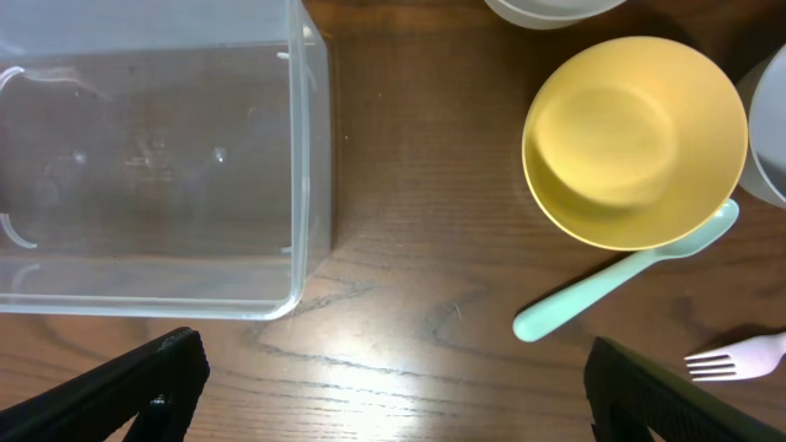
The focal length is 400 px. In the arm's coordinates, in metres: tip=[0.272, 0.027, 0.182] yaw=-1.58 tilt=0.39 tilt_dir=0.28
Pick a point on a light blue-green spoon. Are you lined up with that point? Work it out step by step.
Light blue-green spoon: pixel (555, 311)
Going straight down, the gripper lands at: (422, 254)
Gap right in the image ≈ 0.092 m
Gap up in the image ≈ -0.037 m
Image right, in the arm's axes = (cos(yaw), sin(yaw)) = (cos(-1.58), sin(-1.58)) = (-0.009, -1.000)
Image up, in the arm's axes = (-sin(yaw), cos(yaw)) = (1.000, -0.009)
Move = gap right * image right + gap up * image up = 0.092 * (-0.009, -1.000) + (-0.037) * (1.000, -0.009) = (-0.038, -0.092) m
Goal = tip + move = (0.272, 0.027) + (-0.038, -0.092) = (0.234, -0.065) m
Length of the move = sqrt((-0.038)^2 + (-0.092)^2) = 0.100 m
Lined up (within 0.02 m)? 0.100 >= 0.02, so no
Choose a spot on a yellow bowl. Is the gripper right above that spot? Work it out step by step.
Yellow bowl: pixel (634, 145)
Going straight down, the gripper lands at: (422, 254)
Gap right in the image ≈ 0.139 m
Gap up in the image ≈ 0.077 m
Image right, in the arm's axes = (cos(yaw), sin(yaw)) = (cos(-1.58), sin(-1.58)) = (-0.009, -1.000)
Image up, in the arm's axes = (-sin(yaw), cos(yaw)) = (1.000, -0.009)
Move = gap right * image right + gap up * image up = 0.139 * (-0.009, -1.000) + 0.077 * (1.000, -0.009) = (0.076, -0.140) m
Goal = tip + move = (0.272, 0.027) + (0.076, -0.140) = (0.348, -0.113) m
Length of the move = sqrt(0.076^2 + (-0.140)^2) = 0.159 m
Lined up (within 0.02 m)? 0.159 >= 0.02, so no
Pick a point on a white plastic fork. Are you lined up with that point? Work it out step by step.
White plastic fork: pixel (746, 360)
Going straight down, the gripper lands at: (422, 254)
Gap right in the image ≈ 0.213 m
Gap up in the image ≈ -0.063 m
Image right, in the arm's axes = (cos(yaw), sin(yaw)) = (cos(-1.58), sin(-1.58)) = (-0.009, -1.000)
Image up, in the arm's axes = (-sin(yaw), cos(yaw)) = (1.000, -0.009)
Move = gap right * image right + gap up * image up = 0.213 * (-0.009, -1.000) + (-0.063) * (1.000, -0.009) = (-0.065, -0.212) m
Goal = tip + move = (0.272, 0.027) + (-0.065, -0.212) = (0.207, -0.185) m
Length of the move = sqrt((-0.065)^2 + (-0.212)^2) = 0.222 m
Lined up (within 0.02 m)? 0.222 >= 0.02, so no
